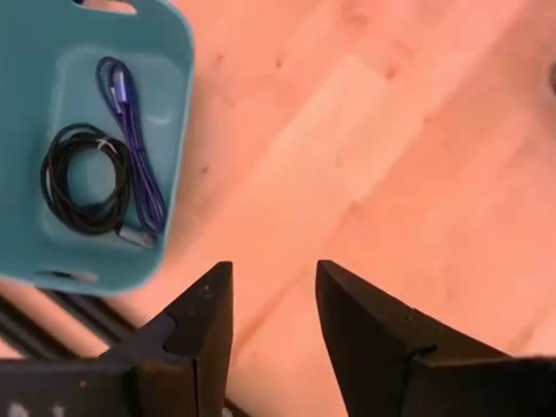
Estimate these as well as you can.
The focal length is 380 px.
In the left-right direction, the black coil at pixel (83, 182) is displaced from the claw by 0.153 m to the left.
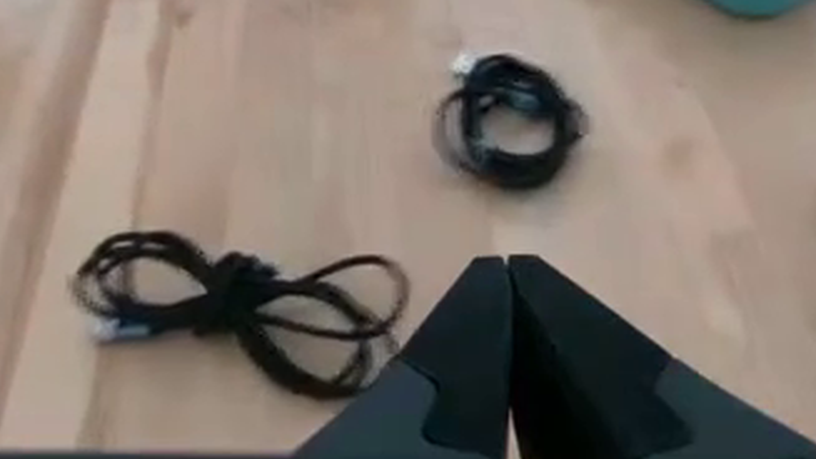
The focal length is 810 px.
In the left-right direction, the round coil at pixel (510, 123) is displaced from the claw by 0.038 m to the right.
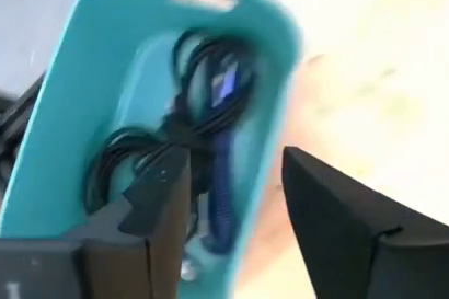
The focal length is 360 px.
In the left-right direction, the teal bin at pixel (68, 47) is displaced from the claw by 0.103 m to the left.
